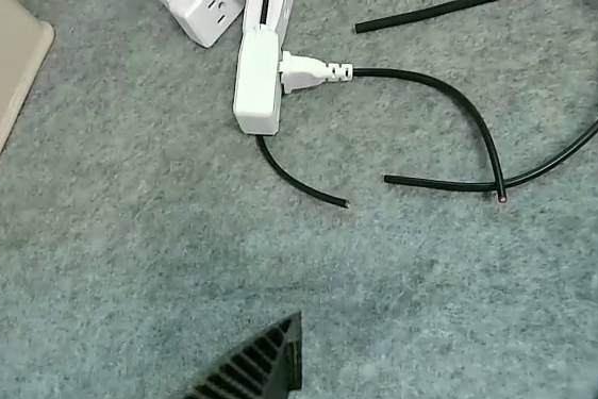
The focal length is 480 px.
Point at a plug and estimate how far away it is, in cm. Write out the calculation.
Location: (311, 72)
Endpoints: (281, 72), (352, 72)
Size in the image = 352 − 281 = 71 px
Physical size ≈ 3.9 cm
Distance from the camera = focal length × physical size ÷ size in the image = 480 × 3.9 ÷ 71 = 26.4 cm
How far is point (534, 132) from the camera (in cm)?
22.3
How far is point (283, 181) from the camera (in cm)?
25.9
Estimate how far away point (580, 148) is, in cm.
21.4
